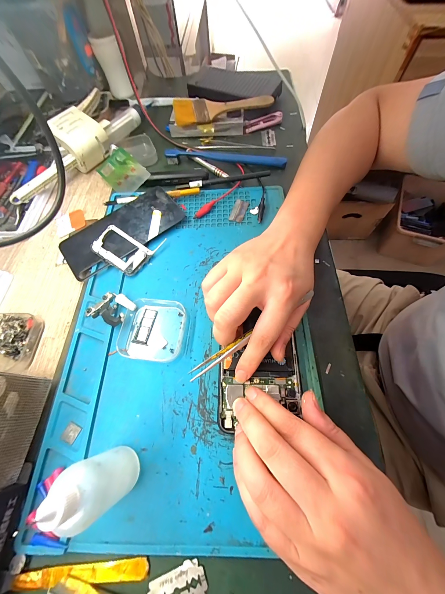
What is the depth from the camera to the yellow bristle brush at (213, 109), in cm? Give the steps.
Edges: (172, 108), (271, 105)
Real size across the line of sight: about 16.2 cm
Apparent size = sqrt((271 - 172)^2 + (108 - 105)^2) = 99 px
Focal length: about 220 px
Distance from the camera = focal length * real size / apparent size = 220 * 16.2 / 99 = 36.0 cm
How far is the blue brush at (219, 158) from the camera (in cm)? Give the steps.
Edges: (164, 152), (286, 163)
Real size across the line of sight: about 18.9 cm
Apparent size = sqrt((286 - 164)^2 + (163 - 152)^2) = 122 px
Distance from the camera = focal length * real size / apparent size = 220 * 18.9 / 122 = 34.1 cm
